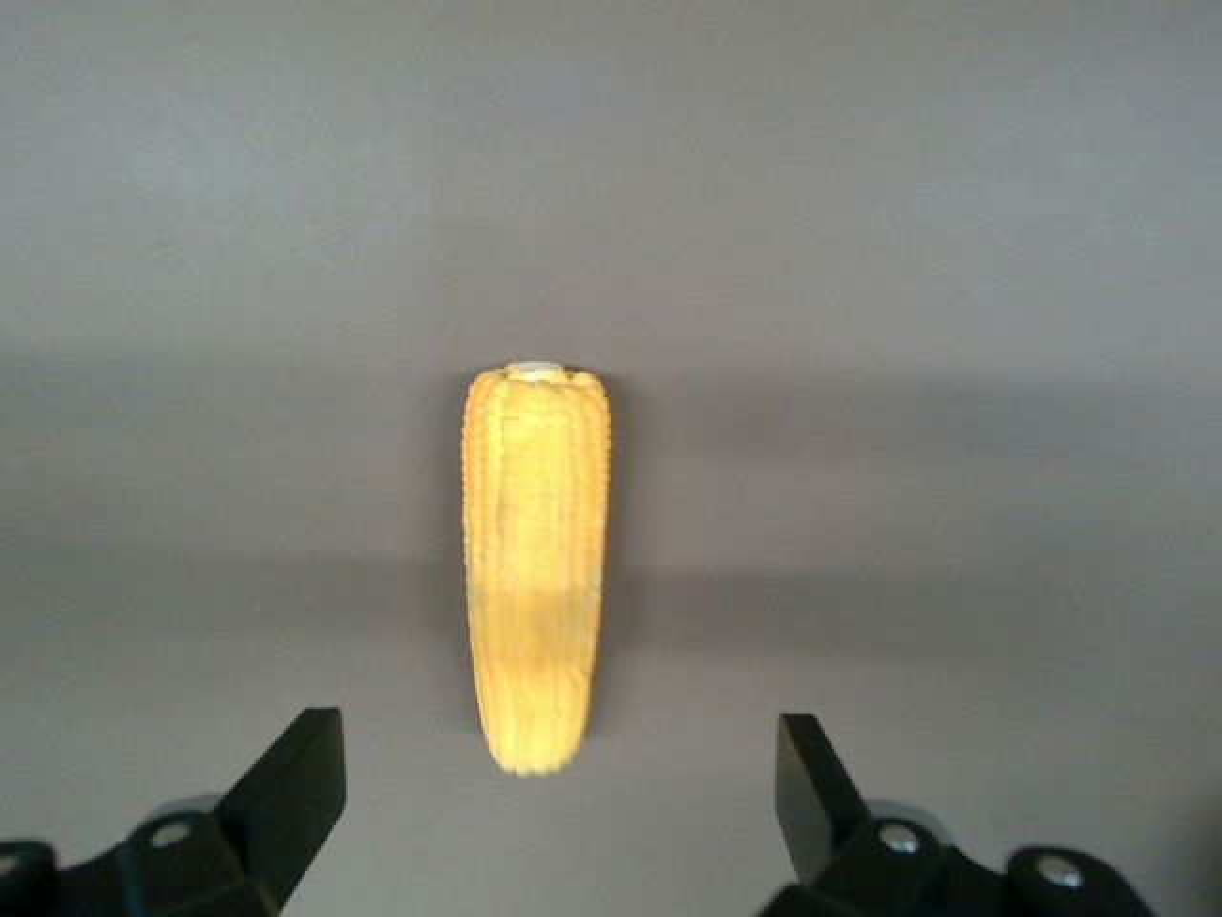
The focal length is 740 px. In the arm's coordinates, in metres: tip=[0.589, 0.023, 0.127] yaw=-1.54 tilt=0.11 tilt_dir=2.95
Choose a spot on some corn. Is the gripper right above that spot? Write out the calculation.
Corn: pixel (539, 564)
Going straight down, the gripper lands at: (588, 572)
Gap right in the picture ≈ -0.017 m
Gap up in the picture ≈ 0.006 m
Picture right, in the arm's axes = (cos(yaw), sin(yaw)) = (cos(-1.54), sin(-1.54)) = (0.031, -1.000)
Picture up, in the arm's axes = (-sin(yaw), cos(yaw)) = (1.000, 0.031)
Move = gap right * picture right + gap up * picture up = -0.017 * (0.031, -1.000) + 0.006 * (1.000, 0.031) = (0.005, 0.017) m
Goal = tip + move = (0.589, 0.023) + (0.005, 0.017) = (0.594, 0.040) m
Length of the move = sqrt(0.005^2 + 0.017^2) = 0.018 m
Lined up (within 0.02 m)? 0.018 < 0.02, so yes
